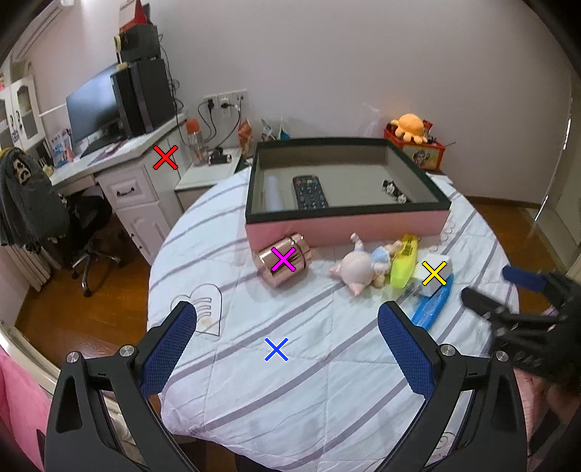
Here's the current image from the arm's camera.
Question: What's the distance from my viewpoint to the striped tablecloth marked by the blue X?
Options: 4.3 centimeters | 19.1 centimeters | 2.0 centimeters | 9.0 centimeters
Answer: 19.1 centimeters

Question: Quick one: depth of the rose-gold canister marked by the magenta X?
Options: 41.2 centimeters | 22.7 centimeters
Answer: 22.7 centimeters

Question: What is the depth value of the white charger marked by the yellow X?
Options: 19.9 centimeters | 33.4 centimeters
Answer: 19.9 centimeters

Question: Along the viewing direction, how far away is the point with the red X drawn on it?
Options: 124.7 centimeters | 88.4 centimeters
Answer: 88.4 centimeters

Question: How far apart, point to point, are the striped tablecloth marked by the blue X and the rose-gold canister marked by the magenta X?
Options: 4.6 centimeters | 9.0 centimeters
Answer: 9.0 centimeters

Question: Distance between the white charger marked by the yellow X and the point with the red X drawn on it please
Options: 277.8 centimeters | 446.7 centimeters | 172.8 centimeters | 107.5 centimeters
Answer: 107.5 centimeters

